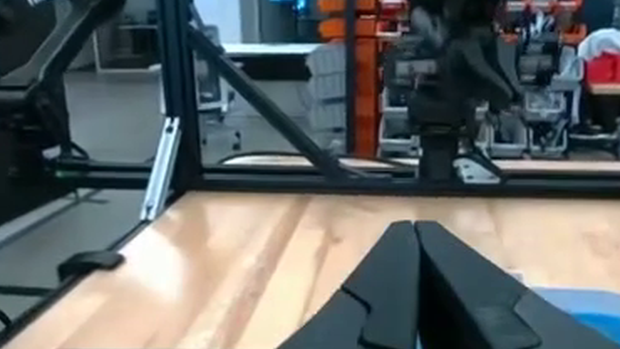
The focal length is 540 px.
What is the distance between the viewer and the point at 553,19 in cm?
196.7

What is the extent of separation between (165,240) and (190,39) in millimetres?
270

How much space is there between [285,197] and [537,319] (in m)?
0.672

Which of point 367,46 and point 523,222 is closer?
point 523,222

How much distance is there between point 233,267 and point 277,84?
313.3cm

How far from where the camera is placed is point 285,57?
3559mm

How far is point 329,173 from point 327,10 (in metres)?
2.000

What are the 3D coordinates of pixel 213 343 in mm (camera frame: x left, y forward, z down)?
(74, 436, 130)

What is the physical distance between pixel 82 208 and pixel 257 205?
2.576 meters

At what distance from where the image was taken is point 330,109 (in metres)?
2.635

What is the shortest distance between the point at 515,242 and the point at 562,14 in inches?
66.85

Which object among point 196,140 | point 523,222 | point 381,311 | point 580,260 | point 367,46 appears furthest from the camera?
point 367,46

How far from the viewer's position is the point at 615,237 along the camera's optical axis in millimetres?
564

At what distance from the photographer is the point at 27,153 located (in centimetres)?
81.9

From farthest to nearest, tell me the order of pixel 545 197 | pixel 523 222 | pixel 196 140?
pixel 196 140
pixel 545 197
pixel 523 222

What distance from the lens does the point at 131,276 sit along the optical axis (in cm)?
54.6

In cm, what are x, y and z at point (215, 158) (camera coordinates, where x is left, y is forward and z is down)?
(15.1, 89.7, -2.7)

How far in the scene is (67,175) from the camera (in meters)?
0.823

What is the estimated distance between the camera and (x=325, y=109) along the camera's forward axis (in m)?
2.645

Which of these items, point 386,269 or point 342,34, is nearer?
point 386,269

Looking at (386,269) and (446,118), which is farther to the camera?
(446,118)

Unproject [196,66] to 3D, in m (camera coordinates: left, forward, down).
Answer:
(0.157, 0.772, -0.152)

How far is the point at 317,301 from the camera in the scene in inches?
19.18
